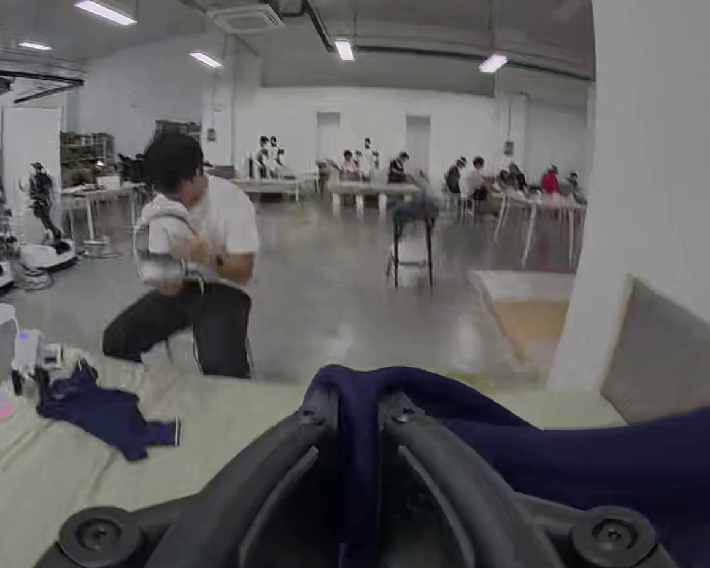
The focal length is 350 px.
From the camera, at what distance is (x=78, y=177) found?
179.47 inches

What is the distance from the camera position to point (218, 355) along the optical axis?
109.0cm

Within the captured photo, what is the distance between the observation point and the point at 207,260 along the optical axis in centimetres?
116.0

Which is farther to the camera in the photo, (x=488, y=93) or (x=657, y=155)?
(x=488, y=93)

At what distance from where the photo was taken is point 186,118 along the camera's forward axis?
267.42 inches

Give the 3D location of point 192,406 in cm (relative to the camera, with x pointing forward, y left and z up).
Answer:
(87.4, 44.9, -34.9)

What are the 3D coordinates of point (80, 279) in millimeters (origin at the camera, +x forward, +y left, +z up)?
(2817, 2761, -19)

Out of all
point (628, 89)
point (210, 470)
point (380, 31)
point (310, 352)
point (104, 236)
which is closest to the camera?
point (210, 470)

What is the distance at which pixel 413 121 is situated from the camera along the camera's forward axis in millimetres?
6740

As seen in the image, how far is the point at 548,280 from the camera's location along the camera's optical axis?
3.314 m

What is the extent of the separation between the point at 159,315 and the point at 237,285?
0.331 m

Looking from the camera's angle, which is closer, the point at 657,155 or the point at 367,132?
the point at 657,155

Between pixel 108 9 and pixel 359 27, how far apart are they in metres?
5.136

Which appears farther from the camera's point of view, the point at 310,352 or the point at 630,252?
the point at 310,352

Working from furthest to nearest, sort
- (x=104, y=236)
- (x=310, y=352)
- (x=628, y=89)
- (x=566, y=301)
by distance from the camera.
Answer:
1. (x=104, y=236)
2. (x=566, y=301)
3. (x=310, y=352)
4. (x=628, y=89)

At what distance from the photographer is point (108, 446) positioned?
0.667 m

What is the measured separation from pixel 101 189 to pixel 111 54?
5.462 meters

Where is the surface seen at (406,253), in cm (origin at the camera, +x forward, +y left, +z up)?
(307.1, -45.8, 27.0)

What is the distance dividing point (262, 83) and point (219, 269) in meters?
6.977

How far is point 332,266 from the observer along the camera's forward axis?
3711mm

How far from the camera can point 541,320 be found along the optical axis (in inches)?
95.99

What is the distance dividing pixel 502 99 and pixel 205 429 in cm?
800.7

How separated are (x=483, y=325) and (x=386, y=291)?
0.929m
